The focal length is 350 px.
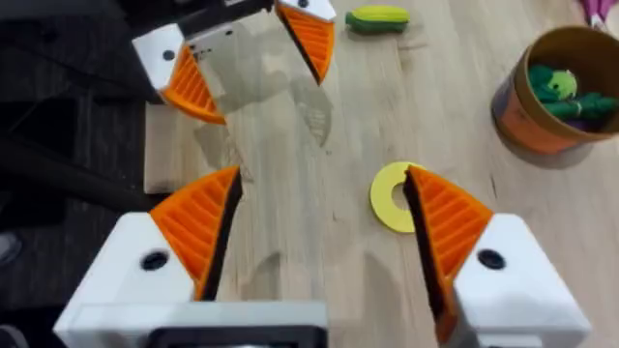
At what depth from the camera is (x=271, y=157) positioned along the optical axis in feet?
1.54

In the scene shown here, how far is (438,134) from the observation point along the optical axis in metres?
0.48

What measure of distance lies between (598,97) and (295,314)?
48.5cm

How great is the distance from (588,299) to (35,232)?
148.9cm

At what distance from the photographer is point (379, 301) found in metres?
0.42

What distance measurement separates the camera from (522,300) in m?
0.10

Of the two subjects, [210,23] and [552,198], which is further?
[552,198]

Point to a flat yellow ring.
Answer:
(392, 196)

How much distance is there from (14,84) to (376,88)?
5.183 ft

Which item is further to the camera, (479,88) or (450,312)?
(479,88)

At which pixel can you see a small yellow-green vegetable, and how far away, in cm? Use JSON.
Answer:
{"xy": [379, 18], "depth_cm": 49.4}

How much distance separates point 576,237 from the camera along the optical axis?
43.9cm

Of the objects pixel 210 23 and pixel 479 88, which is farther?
pixel 479 88

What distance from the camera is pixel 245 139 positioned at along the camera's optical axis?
478mm

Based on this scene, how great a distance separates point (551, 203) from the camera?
1.480ft

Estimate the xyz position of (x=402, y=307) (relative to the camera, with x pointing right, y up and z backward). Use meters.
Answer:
(0.104, -0.163, -0.414)

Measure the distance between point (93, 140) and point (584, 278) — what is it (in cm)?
148.4

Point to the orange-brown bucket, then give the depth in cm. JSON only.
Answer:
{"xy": [556, 92], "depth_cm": 43.9}

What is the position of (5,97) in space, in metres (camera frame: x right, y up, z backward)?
(-1.210, 0.282, -1.385)

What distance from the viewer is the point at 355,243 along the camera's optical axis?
0.44 metres
